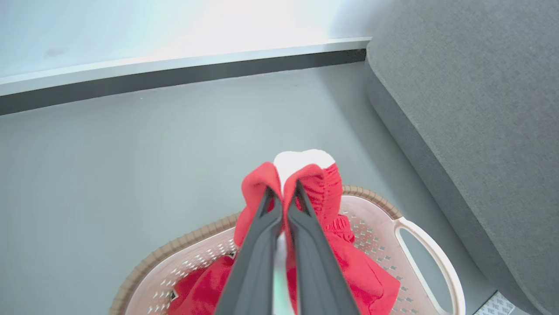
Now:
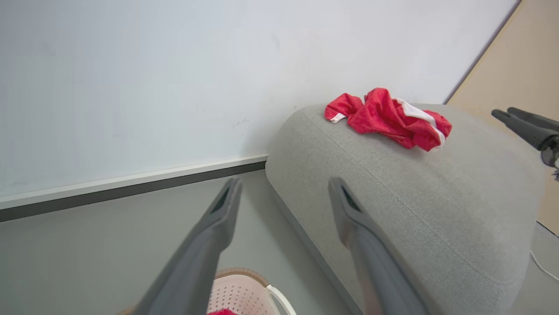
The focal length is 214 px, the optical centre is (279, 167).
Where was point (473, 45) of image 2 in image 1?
out of view
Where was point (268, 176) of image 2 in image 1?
[372, 66]
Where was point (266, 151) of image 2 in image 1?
[365, 33]
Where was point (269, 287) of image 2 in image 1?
[402, 220]
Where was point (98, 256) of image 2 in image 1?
[158, 151]
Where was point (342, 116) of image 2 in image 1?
out of view
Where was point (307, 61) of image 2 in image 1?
out of view
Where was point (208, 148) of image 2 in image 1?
[287, 17]
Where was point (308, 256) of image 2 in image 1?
[411, 181]
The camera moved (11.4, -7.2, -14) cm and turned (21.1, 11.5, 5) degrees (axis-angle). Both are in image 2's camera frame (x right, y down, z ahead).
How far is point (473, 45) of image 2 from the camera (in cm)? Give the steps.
Same point in image 1: out of view, so can't triangulate
Depth by eye ≈ 111.6 cm
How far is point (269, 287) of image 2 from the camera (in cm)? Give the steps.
Same point in image 1: (402, 220)
Lens distortion: small
Corrected for the turn = (402, 220) rotated by (-21.1, -11.5, -5) degrees = (372, 295)
Disparity in x = 372 - 269 = 103 px
Pixels from centre = 372 - 279 = 93 px
Depth = (focal length · move right - pixels from centre · move ahead) / disparity = (214 · 11.4 - 93 · (-14)) / 103 = (2439.6 - (-1302)) / 103 = 3741.6 / 103 = 36.3 cm
